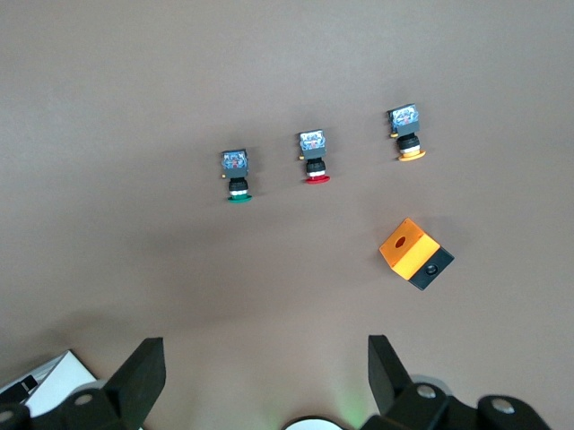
Find the distance between the button seen at (236, 174) and pixel (215, 62). Measure in centimeters. A rough figure will do. Digits only.
=> 16
From the camera's point of view, which is nearer: pixel (154, 55) or pixel (440, 306)?
=> pixel (154, 55)
Estimate the depth separation of pixel (453, 326) relative to pixel (228, 187). Measure in centimeters. A rough figure will do. Digits only.
=> 9
What is the depth value of pixel (196, 17) in centimeters? A rough figure will do. Digits only.
=> 46
Need to know the nearer one: the button seen at (236, 174) or pixel (508, 407).
=> pixel (508, 407)
